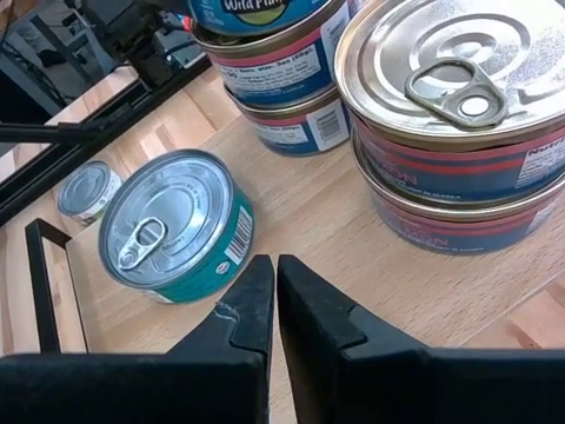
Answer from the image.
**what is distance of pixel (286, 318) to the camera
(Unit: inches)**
3.6 in

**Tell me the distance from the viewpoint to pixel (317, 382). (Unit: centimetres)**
7.1 cm

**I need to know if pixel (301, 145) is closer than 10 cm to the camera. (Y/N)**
N

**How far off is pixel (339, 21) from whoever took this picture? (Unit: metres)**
0.168 m

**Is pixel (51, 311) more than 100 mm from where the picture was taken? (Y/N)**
Y

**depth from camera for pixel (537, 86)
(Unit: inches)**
4.5 in

